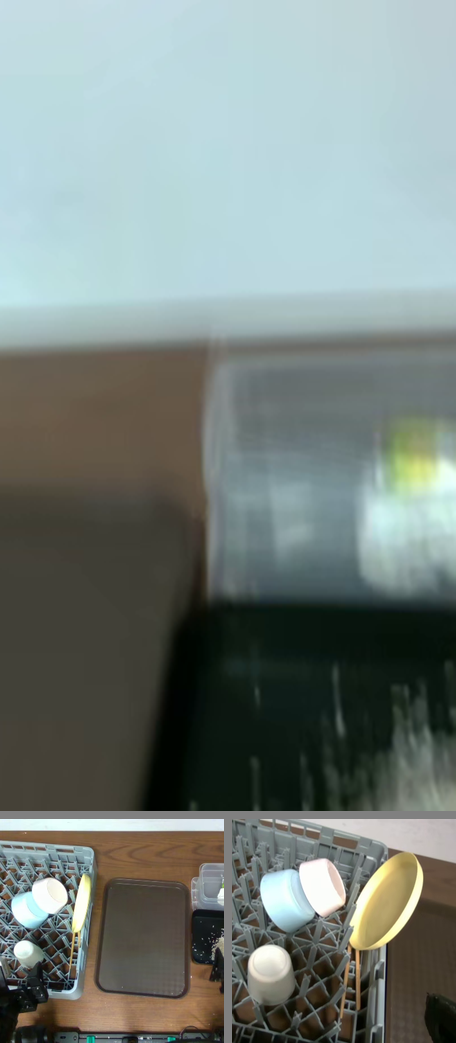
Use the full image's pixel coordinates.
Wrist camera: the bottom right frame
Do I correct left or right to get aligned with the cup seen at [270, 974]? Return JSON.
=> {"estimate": "left"}
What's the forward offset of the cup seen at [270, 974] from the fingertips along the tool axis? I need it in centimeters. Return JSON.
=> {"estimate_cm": 15.4}
